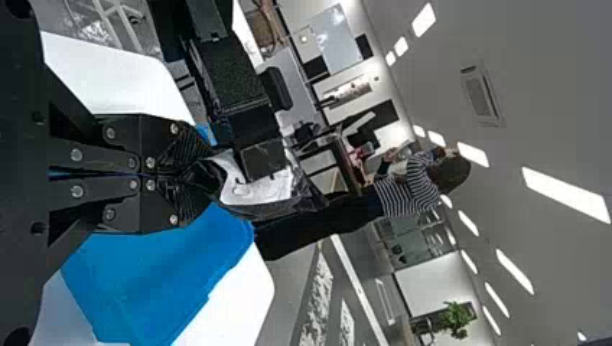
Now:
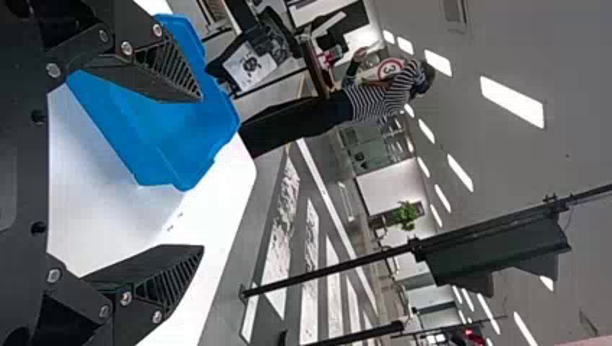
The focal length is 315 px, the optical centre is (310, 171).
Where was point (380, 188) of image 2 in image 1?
[422, 285]
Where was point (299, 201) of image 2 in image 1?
[332, 302]
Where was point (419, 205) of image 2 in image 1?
[469, 306]
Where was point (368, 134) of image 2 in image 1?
[405, 226]
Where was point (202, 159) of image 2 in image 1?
[191, 299]
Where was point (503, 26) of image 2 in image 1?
[537, 118]
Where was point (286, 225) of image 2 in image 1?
[317, 333]
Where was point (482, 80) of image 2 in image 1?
[524, 170]
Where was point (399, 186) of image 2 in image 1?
[443, 283]
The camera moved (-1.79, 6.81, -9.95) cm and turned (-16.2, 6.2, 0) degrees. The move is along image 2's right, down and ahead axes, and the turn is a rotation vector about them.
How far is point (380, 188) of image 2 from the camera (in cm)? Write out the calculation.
In image 1: (422, 285)
Lens distortion: small
Without the rotation = (422, 285) rotated by (16.2, -6.2, 0) degrees = (380, 189)
Parallax in y = 189 − 188 = 1 px, too small to triangulate
Depth ≈ 629.1 cm
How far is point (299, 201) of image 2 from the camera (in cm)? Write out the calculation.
In image 1: (332, 302)
Lens distortion: small
Without the rotation = (332, 302) rotated by (16.2, -6.2, 0) degrees = (297, 206)
Parallax in y = 206 − 201 = 5 px, too small to triangulate
Depth ≈ 397.5 cm
